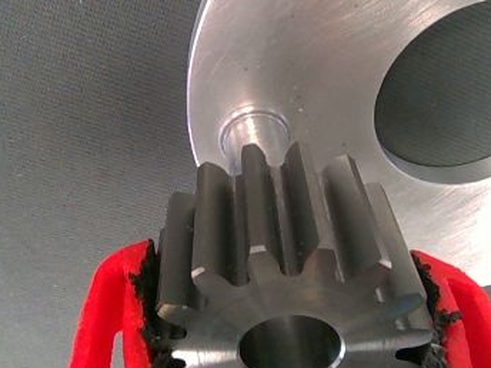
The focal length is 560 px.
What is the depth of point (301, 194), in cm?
8.3
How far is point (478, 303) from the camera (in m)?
0.077
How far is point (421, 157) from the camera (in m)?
0.143
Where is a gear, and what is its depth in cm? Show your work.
Pixel: (291, 295)
Opposite edges: (158, 291), (422, 283)
Apparent size = √((422 − 158)² + (291 − 283)²) = 264 px
Physical size ≈ 3.7 cm
Depth = focal length × physical size / apparent size = 560 × 3.7 / 264 = 7.8 cm
